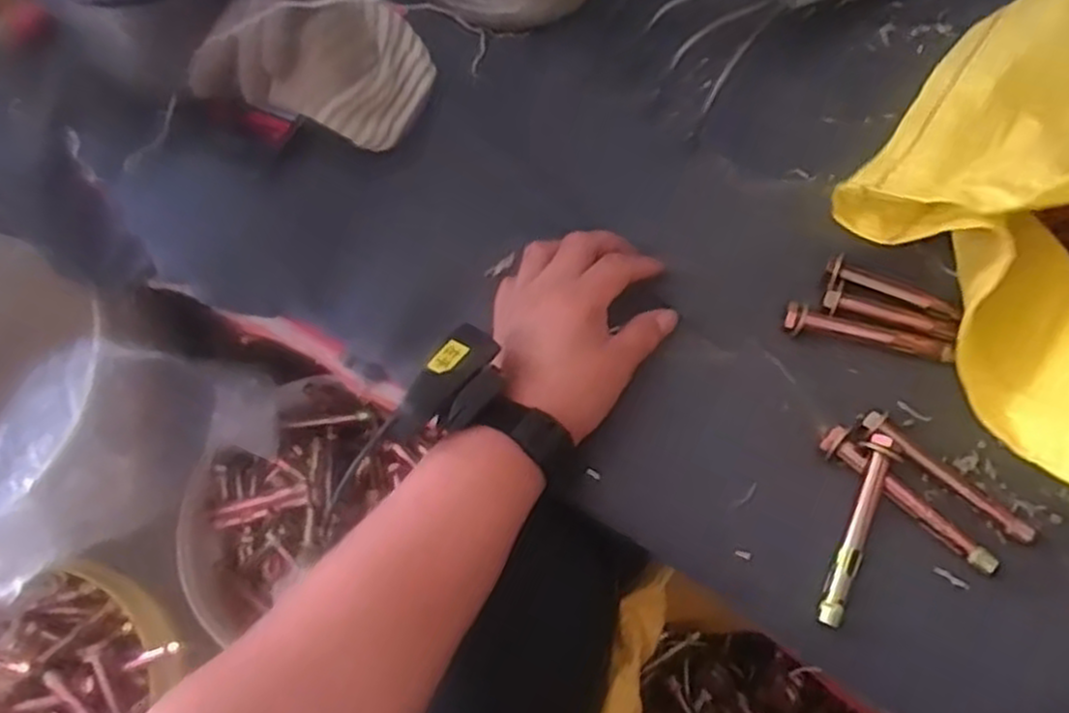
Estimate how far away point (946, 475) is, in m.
0.41
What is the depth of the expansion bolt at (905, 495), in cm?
42.0
